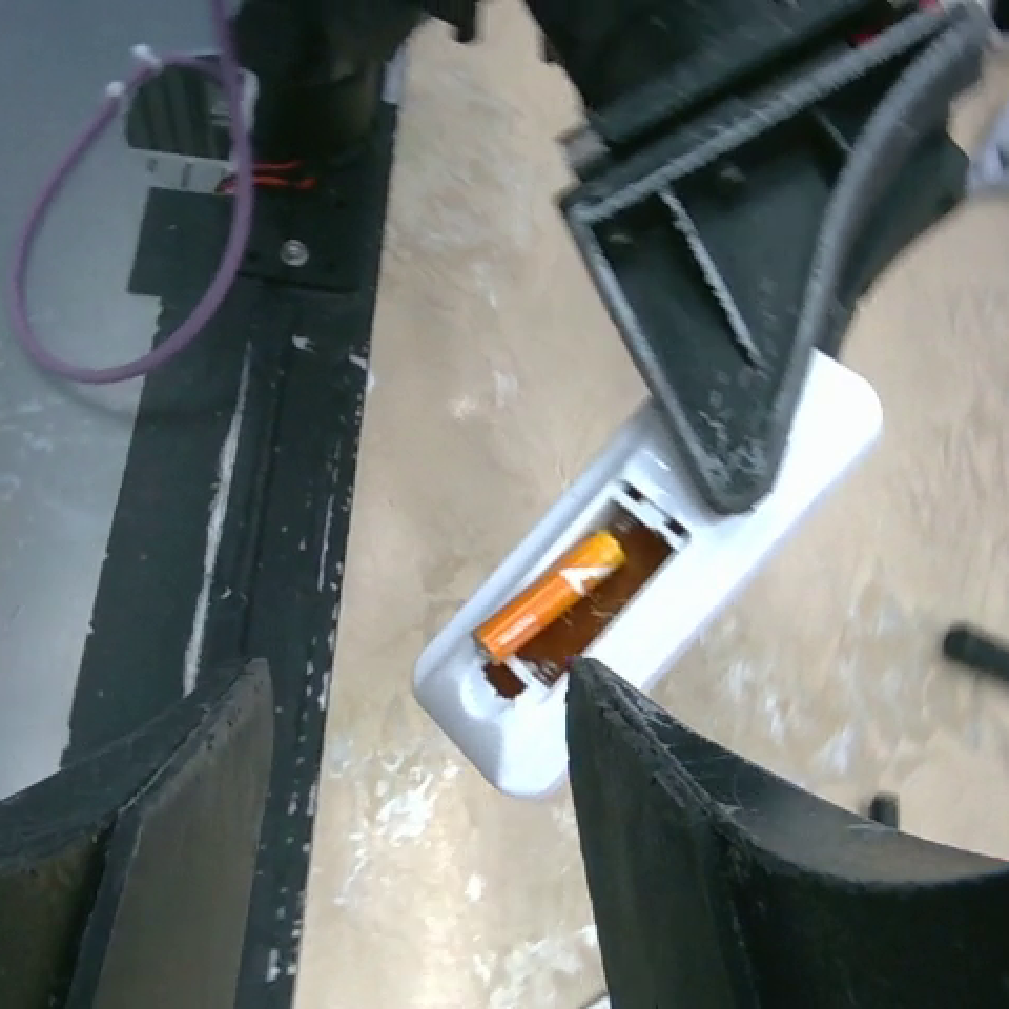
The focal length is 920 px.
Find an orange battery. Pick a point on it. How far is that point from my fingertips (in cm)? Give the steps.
Where the fingertips would meet: pixel (419, 679), depth ~ 14.8 cm
Orange battery: pixel (589, 562), depth ~ 22.1 cm
Ahead = object depth - fingertip depth = 22.1 - 14.8 = 7.3 cm
Right of the fingertips ~ 4.0 cm
Down from the fingertips ~ -1.5 cm
Total distance = sqrt(ahead**2 + right**2 + down**2) = sqrt(7.3**2 + 4.0**2 + (-1.5)**2) = 8.5 cm
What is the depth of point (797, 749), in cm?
42.5
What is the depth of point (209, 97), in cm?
50.5
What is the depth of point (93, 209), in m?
0.477
